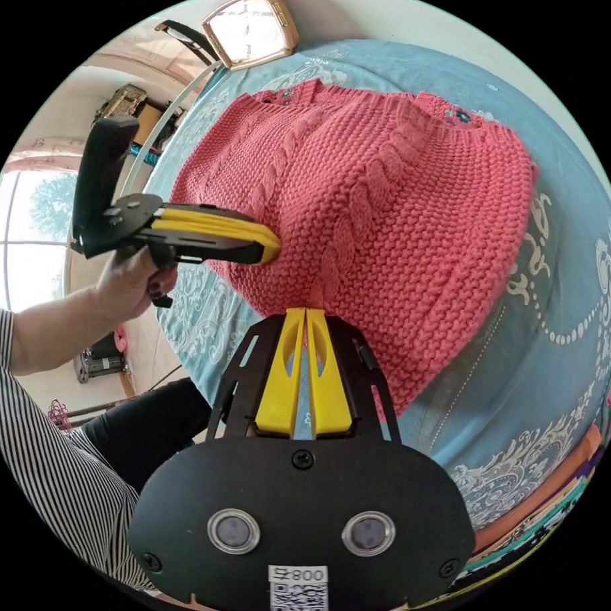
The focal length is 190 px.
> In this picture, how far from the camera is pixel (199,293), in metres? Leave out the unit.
0.286
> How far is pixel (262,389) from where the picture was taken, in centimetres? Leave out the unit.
6.8
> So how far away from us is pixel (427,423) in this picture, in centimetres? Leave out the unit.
14.3
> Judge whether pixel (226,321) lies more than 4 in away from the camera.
yep
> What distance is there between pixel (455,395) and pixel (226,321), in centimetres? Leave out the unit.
29.7
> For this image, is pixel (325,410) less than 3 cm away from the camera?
nope
